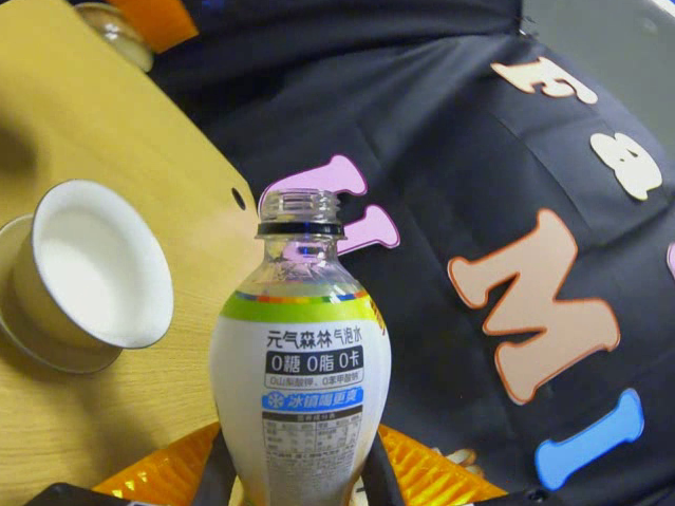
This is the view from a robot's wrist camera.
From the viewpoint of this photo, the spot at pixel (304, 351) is 0.085 m away.
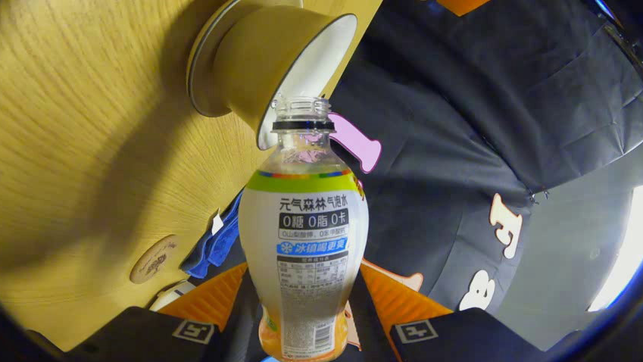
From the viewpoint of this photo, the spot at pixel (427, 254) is 0.779 m away.
